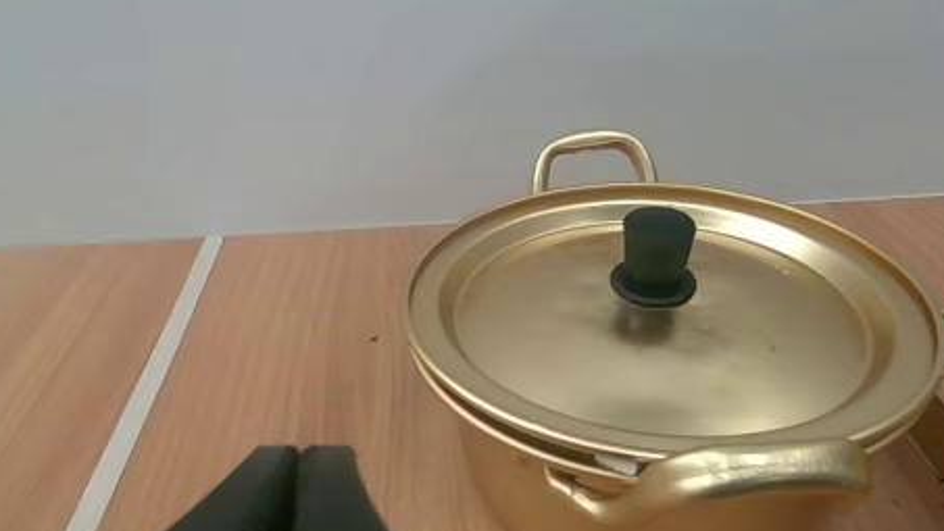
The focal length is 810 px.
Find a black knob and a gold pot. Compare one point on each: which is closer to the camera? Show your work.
Black knob: pixel (655, 277), depth ~ 26.3 cm
Gold pot: pixel (669, 423), depth ~ 22.4 cm
Comparison: 22.4 < 26.3
Closer to the camera: gold pot
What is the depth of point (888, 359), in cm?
24.1
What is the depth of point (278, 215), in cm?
50.0
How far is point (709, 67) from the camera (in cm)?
43.5
